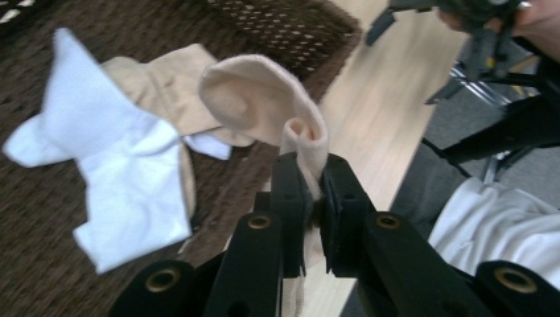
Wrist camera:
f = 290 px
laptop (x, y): Not found
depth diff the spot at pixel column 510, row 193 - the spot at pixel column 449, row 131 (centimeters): -72
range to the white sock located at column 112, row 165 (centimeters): 25
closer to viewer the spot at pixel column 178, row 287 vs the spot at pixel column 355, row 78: spot at pixel column 178, row 287
